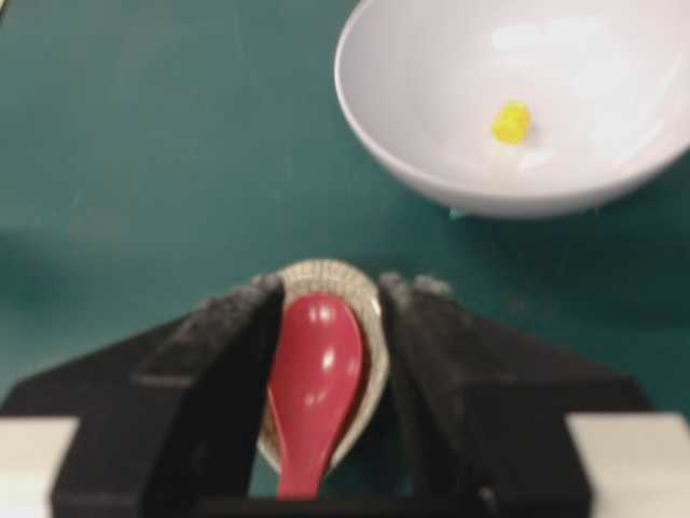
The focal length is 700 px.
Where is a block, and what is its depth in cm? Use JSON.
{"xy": [512, 122], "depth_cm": 31.0}
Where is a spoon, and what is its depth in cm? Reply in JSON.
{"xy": [315, 366], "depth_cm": 26.6}
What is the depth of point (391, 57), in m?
0.322
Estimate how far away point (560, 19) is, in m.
0.329
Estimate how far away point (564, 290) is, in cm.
29.0
